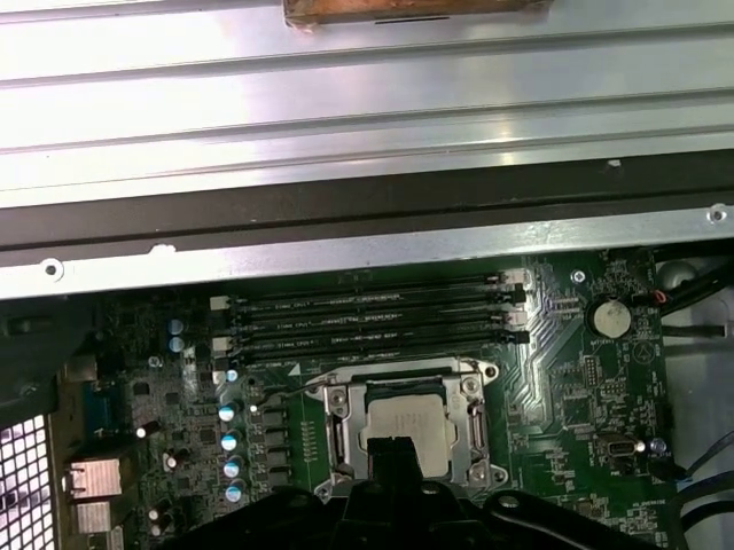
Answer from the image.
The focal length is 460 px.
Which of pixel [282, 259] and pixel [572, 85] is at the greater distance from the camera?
pixel [572, 85]
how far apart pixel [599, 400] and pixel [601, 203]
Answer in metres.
0.187 metres
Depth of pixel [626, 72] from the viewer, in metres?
0.270 metres
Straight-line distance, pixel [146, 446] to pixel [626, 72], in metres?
0.346 metres
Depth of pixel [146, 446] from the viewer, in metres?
0.236 metres
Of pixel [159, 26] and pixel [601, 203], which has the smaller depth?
pixel [601, 203]
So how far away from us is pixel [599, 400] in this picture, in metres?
0.243 metres
